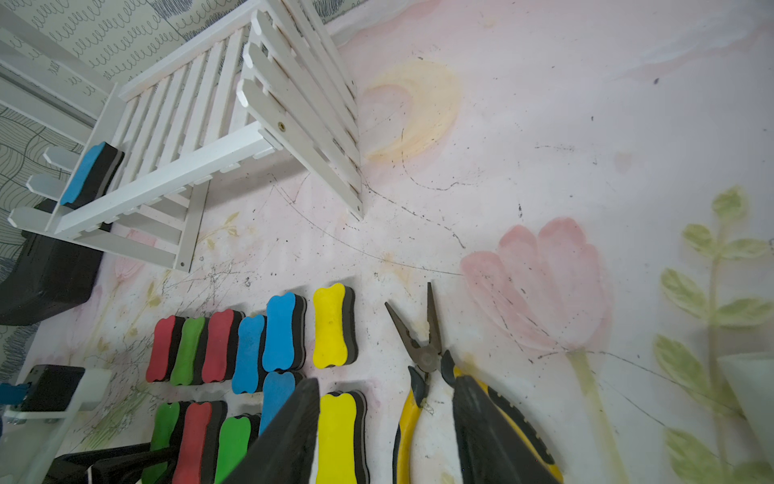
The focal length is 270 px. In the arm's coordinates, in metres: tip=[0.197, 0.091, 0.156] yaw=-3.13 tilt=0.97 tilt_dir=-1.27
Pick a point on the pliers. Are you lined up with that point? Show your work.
Pliers: pixel (431, 358)
Going straight down, the gripper lands at: (450, 384)
Gap right in the image ≈ -0.014 m
Gap up in the image ≈ 0.016 m
Image right, in the arm's axes = (cos(yaw), sin(yaw)) = (cos(-3.13), sin(-3.13)) = (-1.000, -0.012)
Image up, in the arm's axes = (-sin(yaw), cos(yaw)) = (0.012, -1.000)
Move = gap right × image right + gap up × image up = -0.014 × (-1.000, -0.012) + 0.016 × (0.012, -1.000) = (0.014, -0.016) m
New position = tip + move = (0.197, 0.091) + (0.014, -0.016) = (0.211, 0.075) m
Length of the move = √(0.014² + (-0.016)²) = 0.021 m
Lined up (within 0.02 m)? 0.021 ≥ 0.02, so no
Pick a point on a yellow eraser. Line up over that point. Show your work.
Yellow eraser: pixel (334, 299)
Going straight down, the gripper lands at: (450, 384)
Gap right in the image ≈ -0.104 m
Gap up in the image ≈ 0.066 m
Image right, in the arm's axes = (cos(yaw), sin(yaw)) = (cos(-3.13), sin(-3.13)) = (-1.000, -0.012)
Image up, in the arm's axes = (-sin(yaw), cos(yaw)) = (0.012, -1.000)
Move = gap right × image right + gap up × image up = -0.104 × (-1.000, -0.012) + 0.066 × (0.012, -1.000) = (0.105, -0.065) m
New position = tip + move = (0.197, 0.091) + (0.105, -0.065) = (0.302, 0.026) m
Length of the move = √(0.105² + (-0.065)²) = 0.123 m
Lined up already (within 0.02 m)? 0.123 ≥ 0.02, so no
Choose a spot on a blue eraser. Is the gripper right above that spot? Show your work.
Blue eraser: pixel (283, 353)
Going straight down, the gripper lands at: (450, 384)
Gap right in the image ≈ -0.161 m
Gap up in the image ≈ 0.022 m
Image right, in the arm's axes = (cos(yaw), sin(yaw)) = (cos(-3.13), sin(-3.13)) = (-1.000, -0.012)
Image up, in the arm's axes = (-sin(yaw), cos(yaw)) = (0.012, -1.000)
Move = gap right × image right + gap up × image up = -0.161 × (-1.000, -0.012) + 0.022 × (0.012, -1.000) = (0.161, -0.020) m
New position = tip + move = (0.197, 0.091) + (0.161, -0.020) = (0.358, 0.071) m
Length of the move = √(0.161² + (-0.020)²) = 0.162 m
Lined up (within 0.02 m)? 0.162 ≥ 0.02, so no
